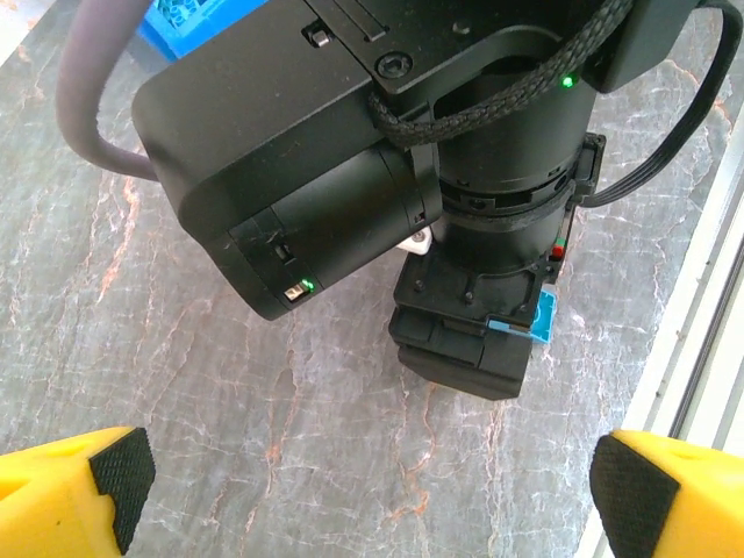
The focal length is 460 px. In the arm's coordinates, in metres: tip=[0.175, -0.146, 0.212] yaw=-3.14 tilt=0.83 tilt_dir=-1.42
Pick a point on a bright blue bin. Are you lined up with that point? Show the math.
Bright blue bin: at (177, 26)
Going straight down, the gripper lands at: (432, 452)
Gap right in the image ≈ -0.192 m
Gap up in the image ≈ 0.338 m
Image right, in the arm's axes = (cos(yaw), sin(yaw)) = (cos(-3.14), sin(-3.14)) = (-1.000, -0.002)
Image up, in the arm's axes = (-sin(yaw), cos(yaw)) = (0.002, -1.000)
Move = gap right * image right + gap up * image up = -0.192 * (-1.000, -0.002) + 0.338 * (0.002, -1.000) = (0.193, -0.338) m
New position = tip + move = (0.175, -0.146) + (0.193, -0.338) = (0.368, -0.484) m
Length of the move = sqrt(0.193^2 + (-0.338)^2) = 0.389 m
Lined up (within 0.02 m)? 0.389 >= 0.02, so no
